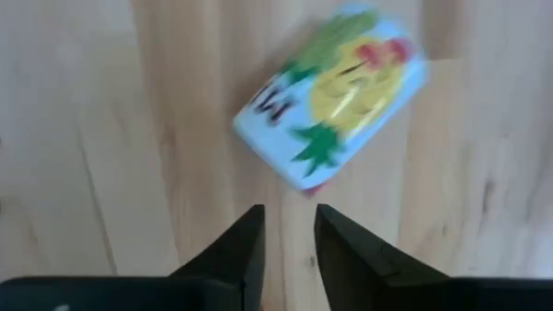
Query: whats the distance to the fallen pineapple-label can at <332, 88> from the gripper fingers
Answer in a sentence.
Result: Measured at the fingertips, my distance to the fallen pineapple-label can at <332, 88> is 2.6 inches.
